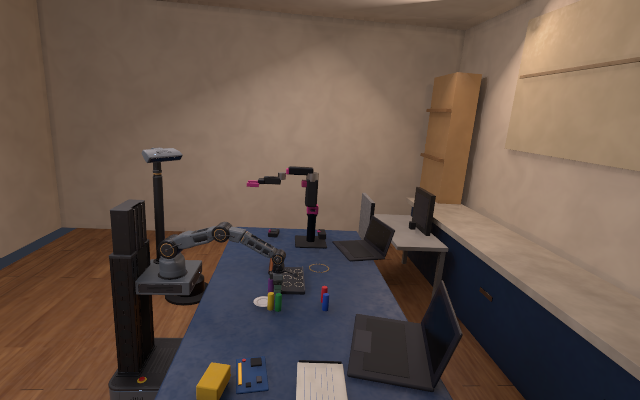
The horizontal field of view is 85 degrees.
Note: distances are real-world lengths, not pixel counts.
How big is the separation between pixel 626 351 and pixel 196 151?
4.67 meters

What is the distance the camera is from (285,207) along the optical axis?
513.5 cm

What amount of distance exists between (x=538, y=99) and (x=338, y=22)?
2.62 metres

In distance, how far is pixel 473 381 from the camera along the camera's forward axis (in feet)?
8.25

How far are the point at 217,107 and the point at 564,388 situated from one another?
177.76 inches

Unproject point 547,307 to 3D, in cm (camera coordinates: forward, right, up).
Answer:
(212.4, 136.9, -64.7)

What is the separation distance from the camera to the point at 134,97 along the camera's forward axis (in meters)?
4.60

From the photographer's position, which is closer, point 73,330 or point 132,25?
point 73,330

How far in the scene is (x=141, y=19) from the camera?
4.39 metres

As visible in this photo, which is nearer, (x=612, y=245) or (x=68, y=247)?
(x=612, y=245)

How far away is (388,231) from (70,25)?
462.9 centimetres

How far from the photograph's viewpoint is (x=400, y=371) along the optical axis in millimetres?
1435

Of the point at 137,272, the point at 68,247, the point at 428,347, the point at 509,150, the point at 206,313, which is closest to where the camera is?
the point at 428,347

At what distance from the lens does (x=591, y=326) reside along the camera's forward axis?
1.87m

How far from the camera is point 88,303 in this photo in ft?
10.32

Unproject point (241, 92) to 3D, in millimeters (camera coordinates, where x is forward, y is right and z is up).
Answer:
(4702, -1046, 1433)

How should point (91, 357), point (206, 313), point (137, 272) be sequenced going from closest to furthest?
point (206, 313)
point (137, 272)
point (91, 357)

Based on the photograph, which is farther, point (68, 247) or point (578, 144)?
point (68, 247)

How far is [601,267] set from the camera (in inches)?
101.44

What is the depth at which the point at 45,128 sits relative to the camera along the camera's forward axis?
177.49 inches

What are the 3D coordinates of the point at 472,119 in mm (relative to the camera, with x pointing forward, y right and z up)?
(4226, 1826, 964)

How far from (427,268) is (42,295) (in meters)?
3.87

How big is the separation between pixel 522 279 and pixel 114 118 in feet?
16.17
